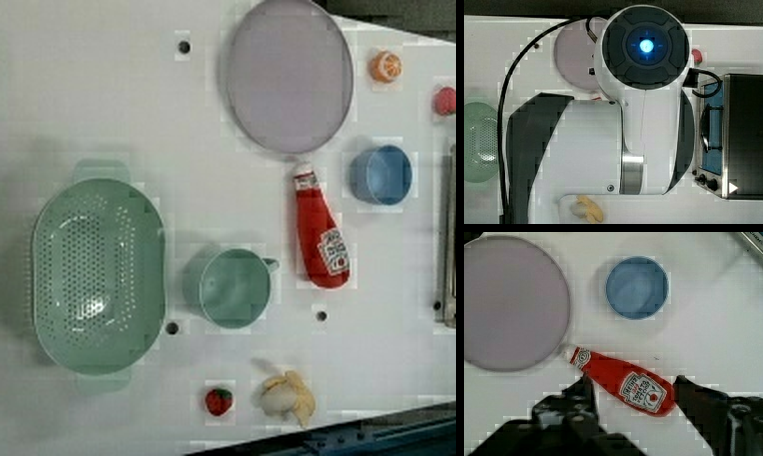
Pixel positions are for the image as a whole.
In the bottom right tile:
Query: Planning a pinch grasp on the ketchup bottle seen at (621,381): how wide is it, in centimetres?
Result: 6.3 centimetres
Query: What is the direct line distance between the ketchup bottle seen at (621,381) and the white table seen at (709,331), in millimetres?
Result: 204 millimetres
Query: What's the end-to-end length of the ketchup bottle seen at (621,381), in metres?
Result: 0.195 metres
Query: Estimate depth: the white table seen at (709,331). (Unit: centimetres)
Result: 59.4 centimetres
